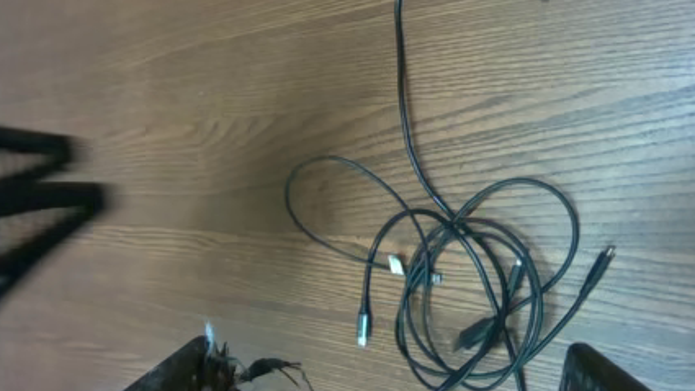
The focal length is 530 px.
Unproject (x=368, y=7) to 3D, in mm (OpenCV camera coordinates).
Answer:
(21, -173, 482)

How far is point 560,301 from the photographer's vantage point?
394mm

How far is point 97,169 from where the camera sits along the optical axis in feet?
2.424

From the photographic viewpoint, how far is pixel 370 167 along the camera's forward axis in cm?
48.8

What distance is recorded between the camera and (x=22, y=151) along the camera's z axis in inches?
11.26

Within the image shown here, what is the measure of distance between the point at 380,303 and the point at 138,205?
14.27 inches

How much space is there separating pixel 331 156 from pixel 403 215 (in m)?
0.095

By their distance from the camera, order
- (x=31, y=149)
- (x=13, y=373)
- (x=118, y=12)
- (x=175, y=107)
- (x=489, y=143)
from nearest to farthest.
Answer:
(x=31, y=149) < (x=489, y=143) < (x=175, y=107) < (x=118, y=12) < (x=13, y=373)

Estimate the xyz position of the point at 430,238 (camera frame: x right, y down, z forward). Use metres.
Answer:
(0.073, 0.036, 0.456)

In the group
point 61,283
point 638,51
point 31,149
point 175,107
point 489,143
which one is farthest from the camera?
point 61,283

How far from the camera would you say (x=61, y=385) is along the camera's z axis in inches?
31.90

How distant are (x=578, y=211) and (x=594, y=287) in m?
0.057

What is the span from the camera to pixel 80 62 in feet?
2.471

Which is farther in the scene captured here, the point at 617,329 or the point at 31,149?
the point at 617,329

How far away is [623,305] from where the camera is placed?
1.206 ft

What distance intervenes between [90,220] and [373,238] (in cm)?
26.5

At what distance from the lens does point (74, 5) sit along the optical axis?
759 mm

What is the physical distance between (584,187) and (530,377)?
15.6 centimetres

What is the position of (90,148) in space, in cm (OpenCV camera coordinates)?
(-34.1, -6.5, 74.7)

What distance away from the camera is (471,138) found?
0.429 m

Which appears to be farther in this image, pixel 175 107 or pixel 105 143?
pixel 105 143

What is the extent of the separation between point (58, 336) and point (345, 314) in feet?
1.694

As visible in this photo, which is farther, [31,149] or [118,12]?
[118,12]
